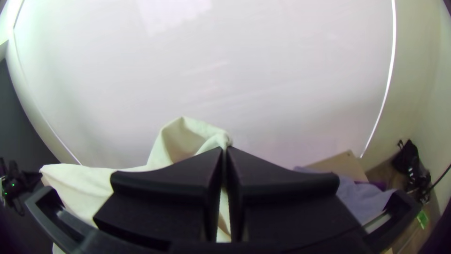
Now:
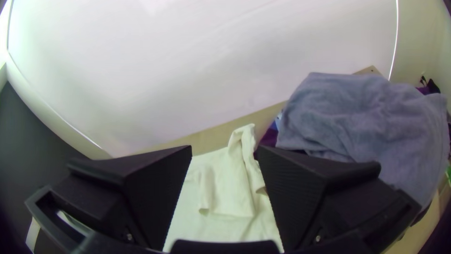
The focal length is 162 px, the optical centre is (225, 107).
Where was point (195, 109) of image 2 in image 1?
hidden
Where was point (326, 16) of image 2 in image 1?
[320, 107]
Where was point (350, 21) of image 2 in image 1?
[340, 110]
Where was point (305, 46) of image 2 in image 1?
[295, 130]
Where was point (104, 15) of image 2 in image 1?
[120, 59]
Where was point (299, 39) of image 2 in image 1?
[293, 124]
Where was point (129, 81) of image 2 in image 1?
[132, 127]
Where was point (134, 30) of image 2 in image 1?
[149, 87]
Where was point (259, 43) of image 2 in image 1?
[258, 125]
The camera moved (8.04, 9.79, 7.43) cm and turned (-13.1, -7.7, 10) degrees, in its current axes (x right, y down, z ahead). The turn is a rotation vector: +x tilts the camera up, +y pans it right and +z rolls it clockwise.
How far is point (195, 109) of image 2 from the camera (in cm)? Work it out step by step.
In image 1: hidden, so can't triangulate
Depth ≈ 62.2 cm
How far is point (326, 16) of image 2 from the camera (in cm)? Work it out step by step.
In image 1: (320, 107)
Lens distortion: too large to triangulate
Depth ≈ 35.1 cm
